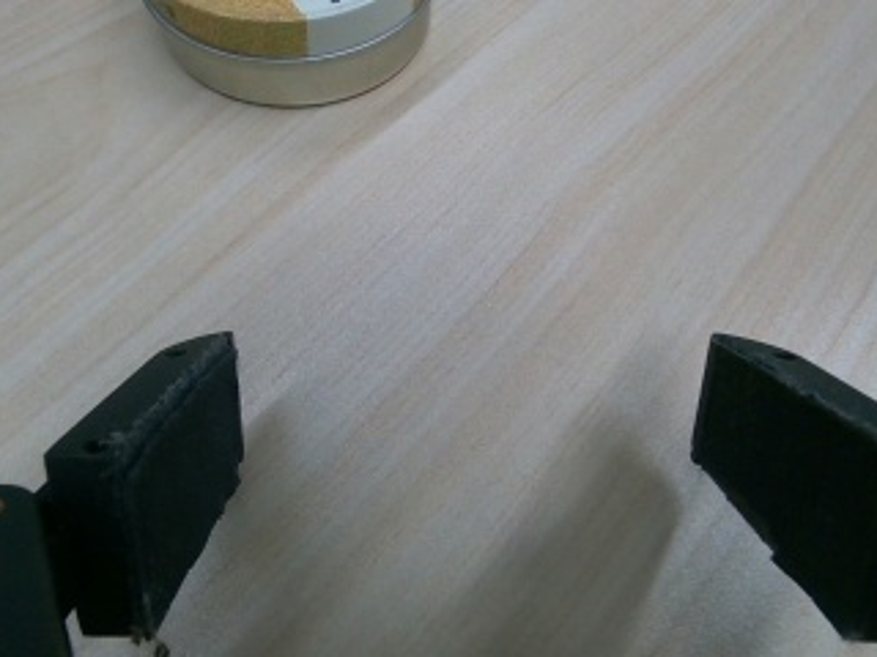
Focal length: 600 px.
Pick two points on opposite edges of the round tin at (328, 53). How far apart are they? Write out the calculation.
Actual span ≈ 5.6 cm
Opposite edges: (174, 53), (415, 53)
Apparent span = 415 − 174 = 241 px
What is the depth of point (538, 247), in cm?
12.7
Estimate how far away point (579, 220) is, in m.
0.131
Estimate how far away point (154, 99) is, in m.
0.141
